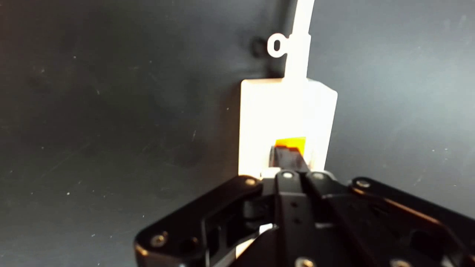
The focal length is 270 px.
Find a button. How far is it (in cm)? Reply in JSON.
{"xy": [297, 142], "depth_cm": 17.5}
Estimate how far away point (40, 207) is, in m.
0.18
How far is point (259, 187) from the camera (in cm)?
12.1
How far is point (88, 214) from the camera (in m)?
0.19
